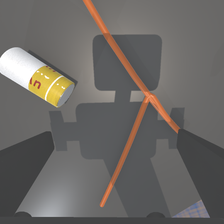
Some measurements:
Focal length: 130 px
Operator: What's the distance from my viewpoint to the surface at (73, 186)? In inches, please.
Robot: That's 6.6 in.
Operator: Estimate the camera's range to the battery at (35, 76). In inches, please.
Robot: It's about 4.2 in away.
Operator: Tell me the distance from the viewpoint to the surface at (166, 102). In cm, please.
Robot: Around 12.9 cm.
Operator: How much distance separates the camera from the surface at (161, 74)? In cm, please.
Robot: Roughly 12.2 cm.
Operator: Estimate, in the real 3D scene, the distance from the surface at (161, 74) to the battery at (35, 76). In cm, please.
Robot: Best guess: 10.5 cm.
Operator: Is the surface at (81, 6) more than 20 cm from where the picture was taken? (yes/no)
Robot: no
